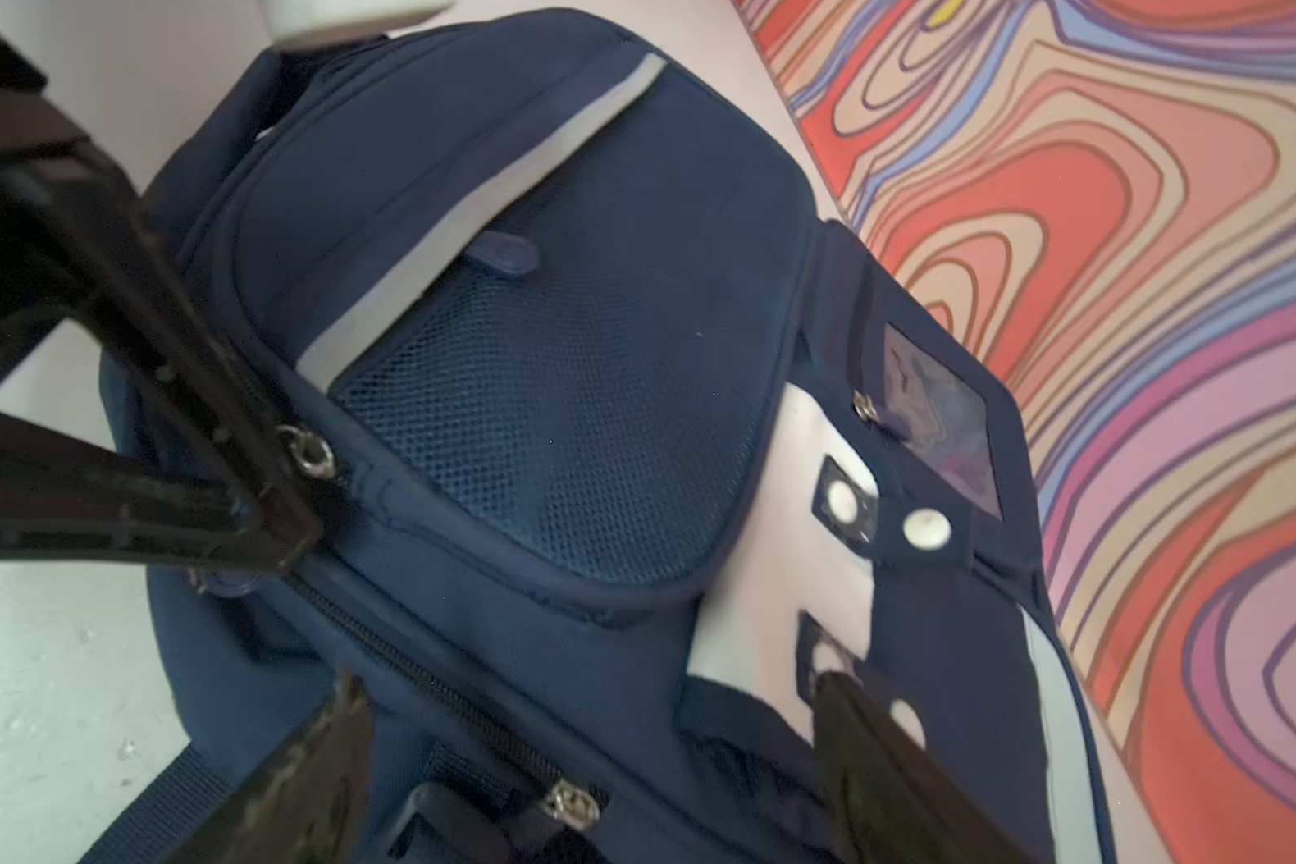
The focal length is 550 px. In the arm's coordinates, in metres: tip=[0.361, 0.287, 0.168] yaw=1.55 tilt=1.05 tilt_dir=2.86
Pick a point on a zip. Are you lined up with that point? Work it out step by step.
Zip: pixel (419, 675)
Where the gripper would land if it went straight down: (526, 715)
Offset right in the image ≈ -0.026 m
Offset up in the image ≈ 0.008 m
Image right, in the arm's axes = (cos(yaw), sin(yaw)) = (cos(1.55), sin(1.55)) = (0.021, 1.000)
Image up, in the arm's axes = (-sin(yaw), cos(yaw)) = (-1.000, 0.021)
Move = offset right * image right + offset up * image up = -0.026 * (0.021, 1.000) + 0.008 * (-1.000, 0.021) = (-0.009, -0.026) m
Goal = tip + move = (0.361, 0.287) + (-0.009, -0.026) = (0.352, 0.261) m
Length of the move = sqrt((-0.009)^2 + (-0.026)^2) = 0.028 m
Lined up (within 0.02 m)? 0.028 >= 0.02, so no
